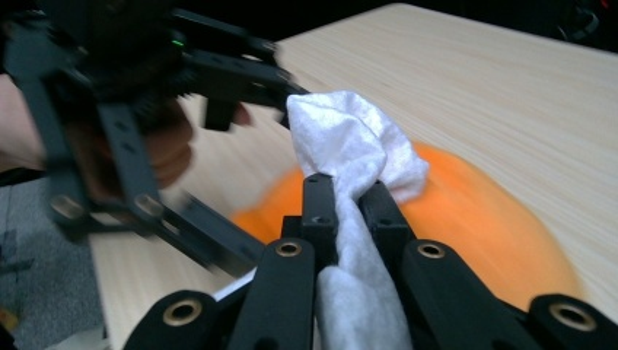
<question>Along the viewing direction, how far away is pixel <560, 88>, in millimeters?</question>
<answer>349 millimeters</answer>
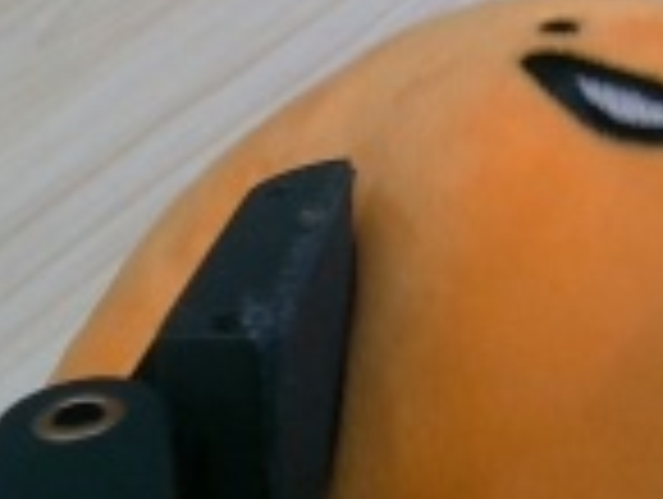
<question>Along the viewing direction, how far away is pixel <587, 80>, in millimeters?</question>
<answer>114 millimeters</answer>
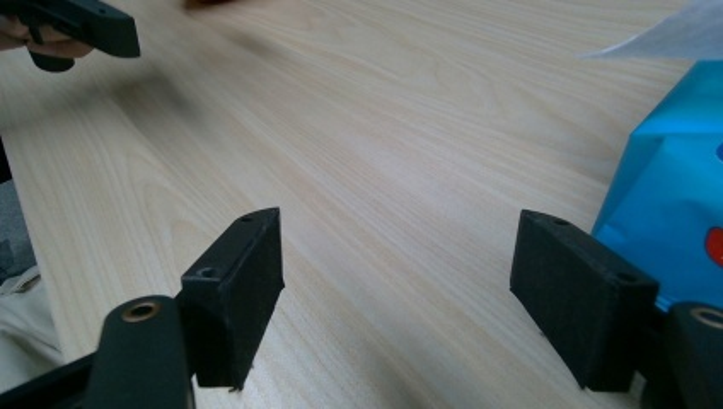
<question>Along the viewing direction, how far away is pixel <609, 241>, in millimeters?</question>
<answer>107 millimeters</answer>
